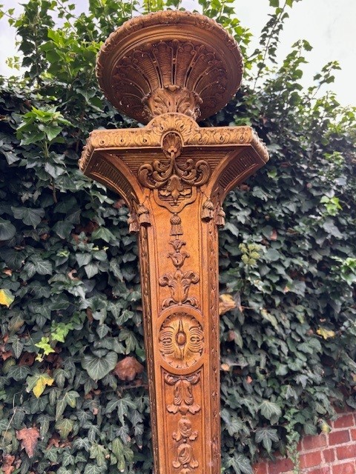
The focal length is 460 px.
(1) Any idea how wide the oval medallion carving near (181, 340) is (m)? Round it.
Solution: 0.11 m
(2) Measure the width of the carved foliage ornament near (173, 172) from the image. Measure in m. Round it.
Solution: 0.14 m
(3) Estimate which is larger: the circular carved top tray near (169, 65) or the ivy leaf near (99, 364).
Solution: the circular carved top tray
